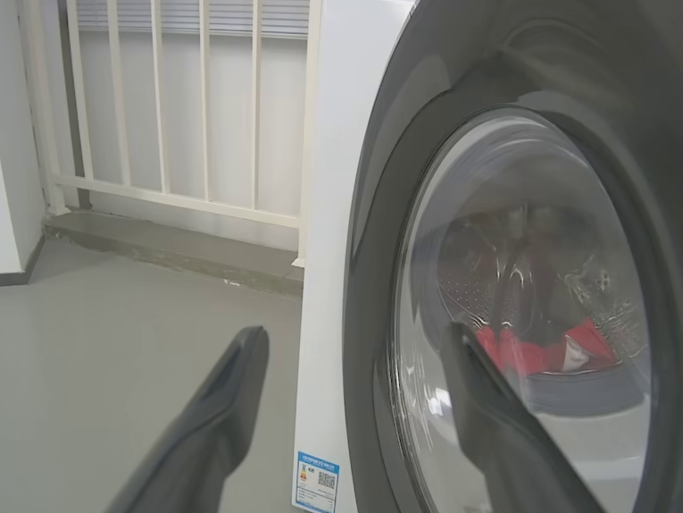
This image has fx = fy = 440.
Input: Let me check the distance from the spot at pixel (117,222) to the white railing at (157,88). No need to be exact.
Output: That's roughly 0.5 meters.
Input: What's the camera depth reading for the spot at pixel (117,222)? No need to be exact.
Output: The depth is 1.5 meters.
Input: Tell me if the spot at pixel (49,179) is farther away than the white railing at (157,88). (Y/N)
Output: Y
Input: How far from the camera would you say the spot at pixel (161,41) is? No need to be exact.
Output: The depth is 1.2 meters.
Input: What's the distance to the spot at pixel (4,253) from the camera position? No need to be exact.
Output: 1.3 meters.
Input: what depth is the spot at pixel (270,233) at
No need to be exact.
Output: Depth: 1.4 meters.
